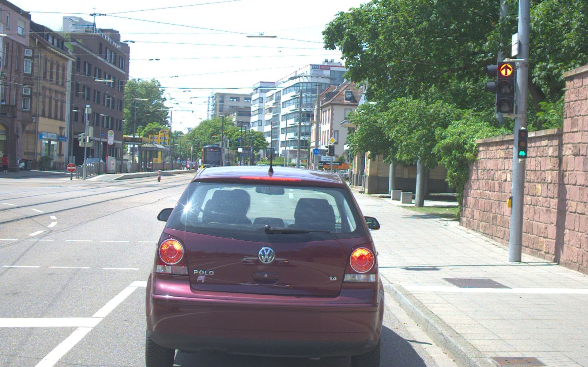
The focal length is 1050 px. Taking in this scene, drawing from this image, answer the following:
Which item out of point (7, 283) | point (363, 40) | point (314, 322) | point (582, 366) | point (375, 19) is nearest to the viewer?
point (314, 322)

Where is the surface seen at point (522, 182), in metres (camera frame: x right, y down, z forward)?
(4.32, 0.05, 19.69)

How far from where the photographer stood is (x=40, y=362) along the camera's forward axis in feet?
24.9

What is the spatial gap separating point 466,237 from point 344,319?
15.2 m

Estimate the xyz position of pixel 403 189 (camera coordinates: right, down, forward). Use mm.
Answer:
(5341, 481, 50472)

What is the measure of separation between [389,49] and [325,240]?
21267 millimetres

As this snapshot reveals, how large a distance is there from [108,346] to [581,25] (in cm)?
1555

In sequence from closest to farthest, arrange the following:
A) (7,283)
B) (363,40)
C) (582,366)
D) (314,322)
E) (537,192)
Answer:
(314,322)
(582,366)
(7,283)
(537,192)
(363,40)

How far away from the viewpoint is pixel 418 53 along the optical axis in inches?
1083

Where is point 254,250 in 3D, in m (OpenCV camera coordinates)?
(-0.24, 0.45, 6.77)

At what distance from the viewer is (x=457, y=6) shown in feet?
84.1

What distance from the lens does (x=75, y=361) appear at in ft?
25.2

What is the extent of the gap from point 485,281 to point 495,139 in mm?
9945

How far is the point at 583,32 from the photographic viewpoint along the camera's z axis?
69.8ft

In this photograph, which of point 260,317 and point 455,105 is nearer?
point 260,317

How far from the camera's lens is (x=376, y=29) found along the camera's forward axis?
2765cm

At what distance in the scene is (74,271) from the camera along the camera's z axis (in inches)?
535

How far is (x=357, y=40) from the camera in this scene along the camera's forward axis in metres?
29.4

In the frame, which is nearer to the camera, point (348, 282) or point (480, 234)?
point (348, 282)

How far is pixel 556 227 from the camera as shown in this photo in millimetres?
17004

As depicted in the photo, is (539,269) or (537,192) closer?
(539,269)

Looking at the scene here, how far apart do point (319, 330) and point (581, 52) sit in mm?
18479

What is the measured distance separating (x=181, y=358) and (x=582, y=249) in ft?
30.2
